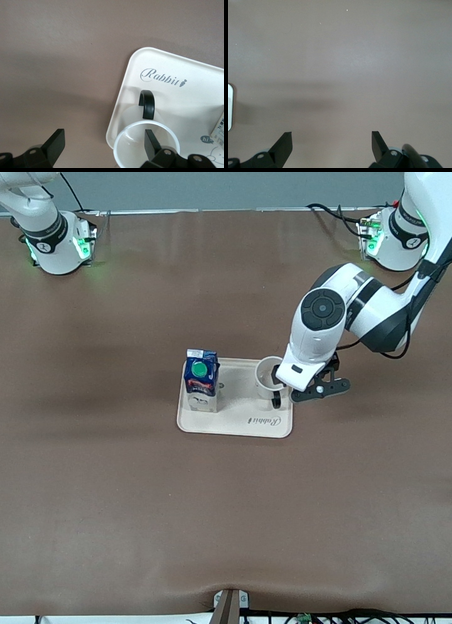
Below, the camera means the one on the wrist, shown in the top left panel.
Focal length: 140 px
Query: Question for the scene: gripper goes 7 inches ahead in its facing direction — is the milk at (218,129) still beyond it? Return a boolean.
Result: False
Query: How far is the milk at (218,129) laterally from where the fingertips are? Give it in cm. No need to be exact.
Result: 22 centimeters to the right.
